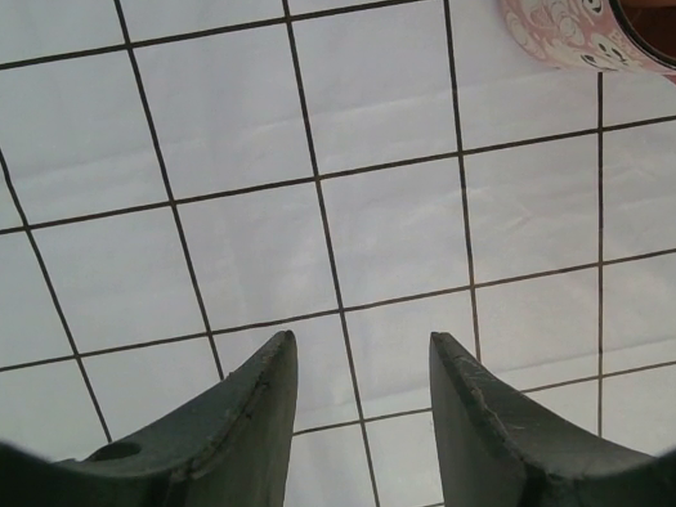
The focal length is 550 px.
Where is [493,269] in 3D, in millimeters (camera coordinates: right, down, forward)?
(96, 10, 336)

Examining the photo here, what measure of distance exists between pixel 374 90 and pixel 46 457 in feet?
1.032

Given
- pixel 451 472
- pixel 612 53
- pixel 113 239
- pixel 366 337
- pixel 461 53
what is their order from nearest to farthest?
1. pixel 451 472
2. pixel 612 53
3. pixel 461 53
4. pixel 113 239
5. pixel 366 337

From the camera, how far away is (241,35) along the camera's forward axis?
0.292 m

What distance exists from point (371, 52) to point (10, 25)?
0.181 meters

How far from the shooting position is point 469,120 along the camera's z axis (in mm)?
308

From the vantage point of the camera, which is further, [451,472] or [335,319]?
[335,319]

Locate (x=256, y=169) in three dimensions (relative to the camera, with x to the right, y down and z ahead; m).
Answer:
(-0.045, -0.047, 0.313)

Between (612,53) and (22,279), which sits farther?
(22,279)

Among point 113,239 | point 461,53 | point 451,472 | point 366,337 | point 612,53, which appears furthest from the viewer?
point 366,337

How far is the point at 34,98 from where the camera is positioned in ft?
0.979

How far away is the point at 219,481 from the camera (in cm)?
6.8

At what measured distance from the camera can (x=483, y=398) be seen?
0.301 ft

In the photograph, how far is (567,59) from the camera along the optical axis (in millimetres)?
253

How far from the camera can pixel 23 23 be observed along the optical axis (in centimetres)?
28.7

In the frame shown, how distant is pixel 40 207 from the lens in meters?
0.316

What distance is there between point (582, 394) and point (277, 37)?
298 millimetres

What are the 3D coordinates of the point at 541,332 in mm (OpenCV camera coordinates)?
(133, 52, 351)

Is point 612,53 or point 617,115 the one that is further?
point 617,115

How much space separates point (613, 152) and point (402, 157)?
0.408 ft

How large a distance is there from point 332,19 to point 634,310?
10.15 inches

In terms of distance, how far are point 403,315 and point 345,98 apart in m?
0.135

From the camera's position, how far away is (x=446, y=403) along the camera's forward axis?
107 millimetres
